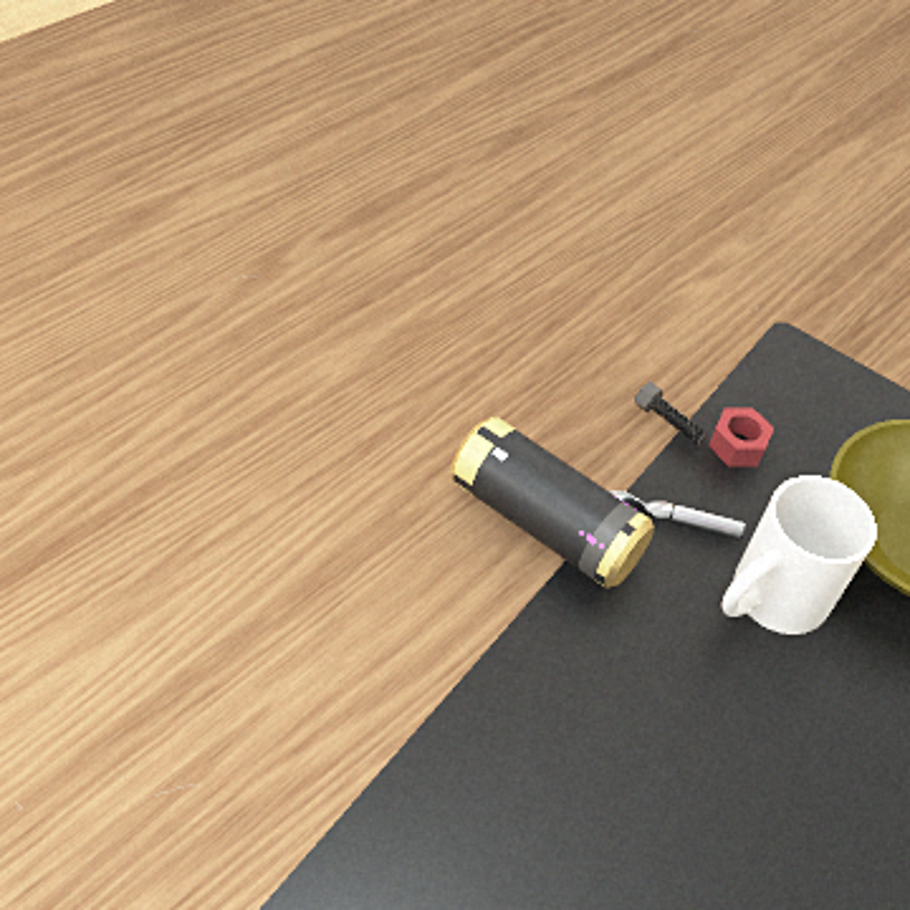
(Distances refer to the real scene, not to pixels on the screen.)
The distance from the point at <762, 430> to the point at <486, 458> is 217 mm.
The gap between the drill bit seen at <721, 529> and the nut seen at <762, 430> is 55 mm.
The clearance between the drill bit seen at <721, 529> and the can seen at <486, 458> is 14 mm.
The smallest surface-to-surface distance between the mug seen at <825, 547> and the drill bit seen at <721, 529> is 12 mm.
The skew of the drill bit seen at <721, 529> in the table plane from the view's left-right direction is 15°.
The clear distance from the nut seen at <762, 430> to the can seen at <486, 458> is 108 mm.
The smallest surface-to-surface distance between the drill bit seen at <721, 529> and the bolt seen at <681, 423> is 61 mm.
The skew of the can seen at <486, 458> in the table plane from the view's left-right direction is 39°.
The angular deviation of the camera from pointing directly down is 40°.
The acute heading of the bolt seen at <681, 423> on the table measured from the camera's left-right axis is 47°.
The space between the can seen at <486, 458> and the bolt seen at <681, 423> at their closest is 103 mm.
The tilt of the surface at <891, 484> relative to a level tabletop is 32°.
